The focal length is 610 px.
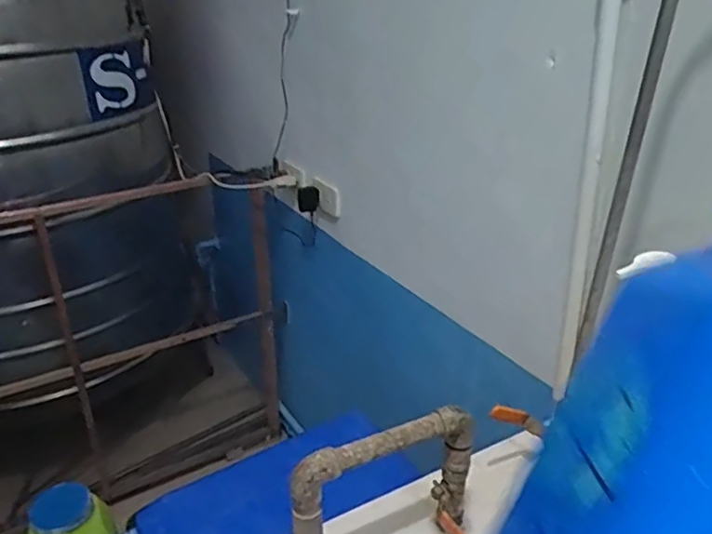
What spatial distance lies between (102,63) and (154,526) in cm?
99.0

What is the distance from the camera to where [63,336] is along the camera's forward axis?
146.9 cm

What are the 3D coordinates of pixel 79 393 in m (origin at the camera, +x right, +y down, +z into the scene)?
(-0.712, 0.327, 1.581)

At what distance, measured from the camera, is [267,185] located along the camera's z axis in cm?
147.4

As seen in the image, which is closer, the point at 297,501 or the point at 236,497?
the point at 297,501

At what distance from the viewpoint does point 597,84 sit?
0.689m

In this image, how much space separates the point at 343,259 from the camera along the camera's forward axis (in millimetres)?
1527

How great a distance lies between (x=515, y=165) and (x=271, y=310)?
100.9 cm

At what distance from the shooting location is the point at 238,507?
2.684 feet

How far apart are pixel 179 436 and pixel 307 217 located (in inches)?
38.00

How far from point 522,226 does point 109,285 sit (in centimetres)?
102.3

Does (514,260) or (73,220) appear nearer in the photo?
(514,260)

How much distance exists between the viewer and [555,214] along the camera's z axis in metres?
1.104

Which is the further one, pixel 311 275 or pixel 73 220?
pixel 311 275

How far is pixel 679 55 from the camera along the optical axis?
1.966 feet

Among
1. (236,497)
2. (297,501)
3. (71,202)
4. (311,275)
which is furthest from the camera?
(311,275)

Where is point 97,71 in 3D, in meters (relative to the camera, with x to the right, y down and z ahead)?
(-0.572, -0.434, 1.358)

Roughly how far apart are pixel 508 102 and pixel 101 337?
116.6 centimetres

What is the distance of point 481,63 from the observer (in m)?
0.969

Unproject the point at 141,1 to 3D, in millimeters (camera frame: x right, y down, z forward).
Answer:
(-543, -671, 1549)

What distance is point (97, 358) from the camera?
1.506m

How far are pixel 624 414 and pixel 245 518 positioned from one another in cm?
66.8

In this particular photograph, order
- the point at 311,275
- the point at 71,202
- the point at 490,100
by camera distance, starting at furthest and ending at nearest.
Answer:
the point at 311,275 → the point at 71,202 → the point at 490,100
